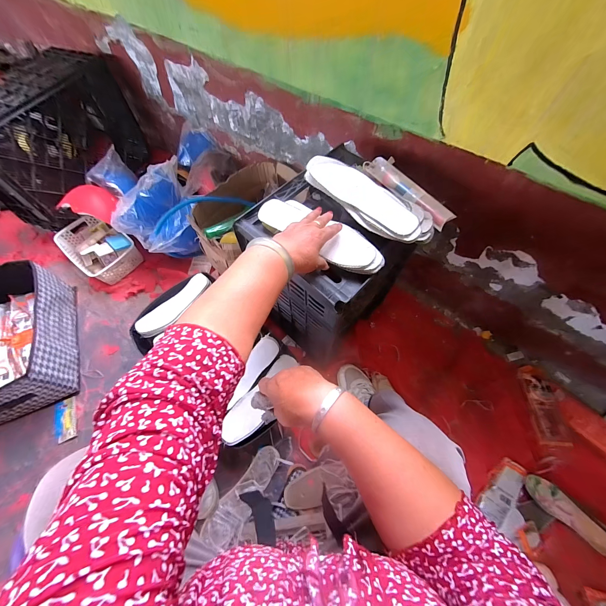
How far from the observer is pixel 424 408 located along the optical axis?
0.777 metres

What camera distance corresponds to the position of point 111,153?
3.281 ft

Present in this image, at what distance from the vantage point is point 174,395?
210mm

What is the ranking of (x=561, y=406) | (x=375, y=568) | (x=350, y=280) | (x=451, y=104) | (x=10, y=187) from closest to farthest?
(x=375, y=568)
(x=350, y=280)
(x=451, y=104)
(x=561, y=406)
(x=10, y=187)

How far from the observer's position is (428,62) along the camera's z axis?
19.00 inches

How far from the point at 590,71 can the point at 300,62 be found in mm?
554

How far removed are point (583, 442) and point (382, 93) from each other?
3.568 ft

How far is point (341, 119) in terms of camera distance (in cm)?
66.8

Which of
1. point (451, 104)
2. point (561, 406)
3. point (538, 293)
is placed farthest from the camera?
point (561, 406)

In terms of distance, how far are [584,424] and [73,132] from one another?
6.641ft

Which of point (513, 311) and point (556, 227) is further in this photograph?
point (513, 311)

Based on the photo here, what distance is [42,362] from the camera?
2.312 feet

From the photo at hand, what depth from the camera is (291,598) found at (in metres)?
0.205

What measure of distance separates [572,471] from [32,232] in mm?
2129

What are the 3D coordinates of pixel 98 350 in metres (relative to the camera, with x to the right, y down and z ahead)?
(-0.707, 0.166, 0.890)

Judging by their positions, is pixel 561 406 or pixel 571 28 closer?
pixel 571 28

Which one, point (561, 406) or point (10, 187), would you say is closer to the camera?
point (561, 406)

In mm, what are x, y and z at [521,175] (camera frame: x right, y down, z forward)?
(448, -261, 528)

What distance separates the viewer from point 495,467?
28.35 inches

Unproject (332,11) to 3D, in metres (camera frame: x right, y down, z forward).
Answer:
(0.059, -0.585, 0.516)

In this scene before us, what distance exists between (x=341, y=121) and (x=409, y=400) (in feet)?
2.679

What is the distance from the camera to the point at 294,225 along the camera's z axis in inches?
16.49

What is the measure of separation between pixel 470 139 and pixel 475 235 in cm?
24.2
